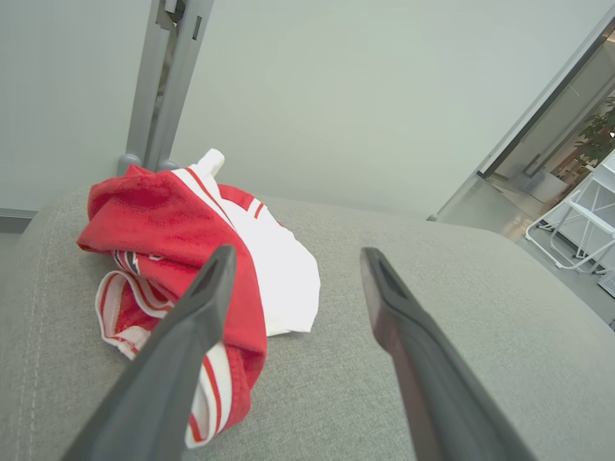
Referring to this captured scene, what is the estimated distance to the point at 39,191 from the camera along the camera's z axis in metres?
0.519

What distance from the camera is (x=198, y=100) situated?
21.20 inches

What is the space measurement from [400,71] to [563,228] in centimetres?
250.9

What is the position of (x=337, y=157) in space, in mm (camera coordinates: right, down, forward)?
(73, -174, 758)

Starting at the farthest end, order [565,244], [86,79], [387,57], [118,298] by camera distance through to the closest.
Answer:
[565,244], [387,57], [86,79], [118,298]

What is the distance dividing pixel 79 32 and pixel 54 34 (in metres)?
0.032

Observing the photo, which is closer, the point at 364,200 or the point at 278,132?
the point at 278,132

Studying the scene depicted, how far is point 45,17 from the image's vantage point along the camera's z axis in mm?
377

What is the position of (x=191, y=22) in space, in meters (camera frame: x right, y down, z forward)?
(-0.176, -0.318, 0.461)

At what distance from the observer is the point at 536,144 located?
3488 millimetres

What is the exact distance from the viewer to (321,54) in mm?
574

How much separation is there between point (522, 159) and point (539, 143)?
9.04 inches

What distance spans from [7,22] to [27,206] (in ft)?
1.002

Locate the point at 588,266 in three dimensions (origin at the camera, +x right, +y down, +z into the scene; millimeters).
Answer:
(1986, 256, 2287)

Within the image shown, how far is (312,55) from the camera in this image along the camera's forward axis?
56.9 centimetres

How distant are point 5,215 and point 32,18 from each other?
0.356m

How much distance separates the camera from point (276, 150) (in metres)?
0.672

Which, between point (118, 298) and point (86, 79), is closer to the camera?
point (118, 298)

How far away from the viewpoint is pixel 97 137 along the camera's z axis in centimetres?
50.4

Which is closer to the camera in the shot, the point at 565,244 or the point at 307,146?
the point at 307,146

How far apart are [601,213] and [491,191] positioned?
1113mm

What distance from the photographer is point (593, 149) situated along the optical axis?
331.8cm

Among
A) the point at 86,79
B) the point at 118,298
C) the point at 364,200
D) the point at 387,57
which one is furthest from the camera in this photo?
the point at 364,200
